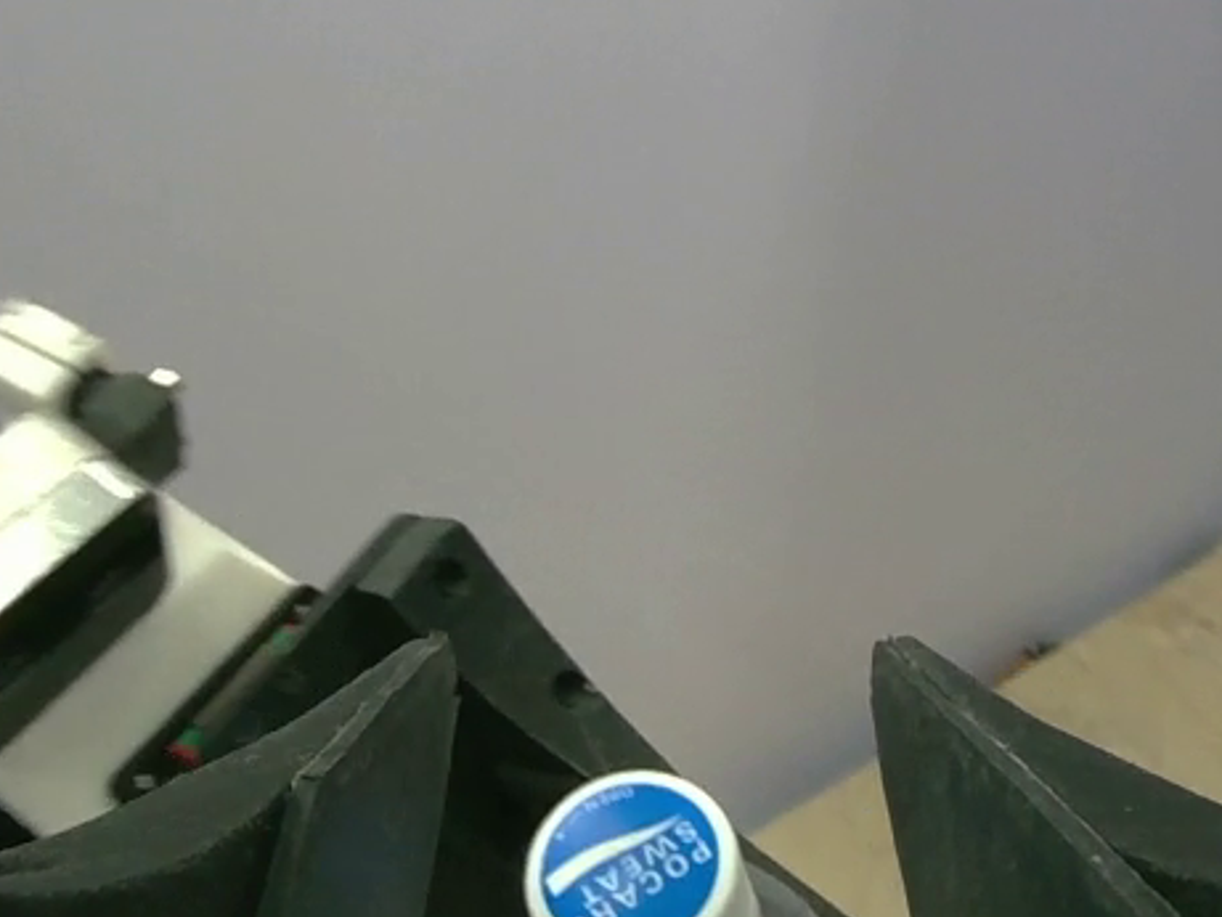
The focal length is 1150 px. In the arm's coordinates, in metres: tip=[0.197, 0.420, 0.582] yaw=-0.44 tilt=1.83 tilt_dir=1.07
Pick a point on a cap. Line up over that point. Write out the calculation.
Cap: pixel (640, 889)
Spot straight below the gripper: (714, 826)
Error right in the picture ~ -0.010 m
Error up in the picture ~ -0.008 m
Picture right, in the arm's axes = (cos(yaw), sin(yaw)) = (cos(-0.44), sin(-0.44)) = (0.905, -0.426)
Picture up, in the arm's axes = (-sin(yaw), cos(yaw)) = (0.426, 0.905)
Move = error right * picture right + error up * picture up = -0.010 * (0.905, -0.426) + (-0.008) * (0.426, 0.905) = (-0.012, -0.003) m
Goal = tip + move = (0.197, 0.420) + (-0.012, -0.003) = (0.185, 0.417) m
Distance to move = sqrt((-0.012)**2 + (-0.003)**2) = 0.012 m
Lined up before moving (within 0.02 m)? 0.012 < 0.02, so yes
